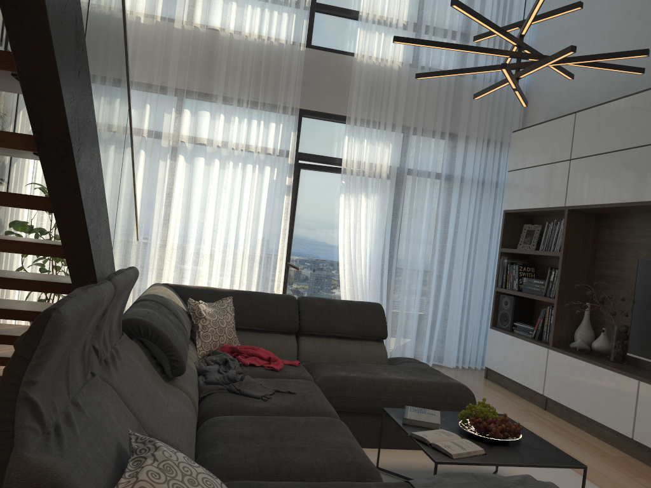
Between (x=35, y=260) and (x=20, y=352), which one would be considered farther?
(x=35, y=260)

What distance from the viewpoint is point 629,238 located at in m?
4.36

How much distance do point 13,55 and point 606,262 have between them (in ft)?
14.7

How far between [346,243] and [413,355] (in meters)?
1.39

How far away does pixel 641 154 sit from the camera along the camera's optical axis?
3893mm

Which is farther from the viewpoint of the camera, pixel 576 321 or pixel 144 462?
pixel 576 321

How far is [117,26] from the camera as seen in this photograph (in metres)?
2.30

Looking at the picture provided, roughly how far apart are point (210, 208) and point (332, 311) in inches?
81.2

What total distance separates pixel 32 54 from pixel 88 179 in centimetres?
58

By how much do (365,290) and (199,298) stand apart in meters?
2.15

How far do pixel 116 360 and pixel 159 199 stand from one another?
3517 millimetres

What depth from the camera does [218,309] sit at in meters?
3.64

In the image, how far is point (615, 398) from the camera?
3870 mm

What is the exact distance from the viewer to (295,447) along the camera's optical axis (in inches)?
81.6

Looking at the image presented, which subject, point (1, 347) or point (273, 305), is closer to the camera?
point (1, 347)

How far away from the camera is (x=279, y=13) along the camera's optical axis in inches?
215

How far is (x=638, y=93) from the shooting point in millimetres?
3981

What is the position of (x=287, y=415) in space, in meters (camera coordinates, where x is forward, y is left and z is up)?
(2.51, 0.17, -0.76)

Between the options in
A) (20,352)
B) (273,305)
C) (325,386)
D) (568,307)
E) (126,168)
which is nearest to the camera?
(20,352)

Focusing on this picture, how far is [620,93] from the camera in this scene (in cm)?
467

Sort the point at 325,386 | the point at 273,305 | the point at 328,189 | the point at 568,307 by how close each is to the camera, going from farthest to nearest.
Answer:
the point at 328,189
the point at 568,307
the point at 273,305
the point at 325,386

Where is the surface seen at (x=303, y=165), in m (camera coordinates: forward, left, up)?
(5.98, 0.23, 0.83)

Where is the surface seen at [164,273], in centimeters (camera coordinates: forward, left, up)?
(532, 152, -28)
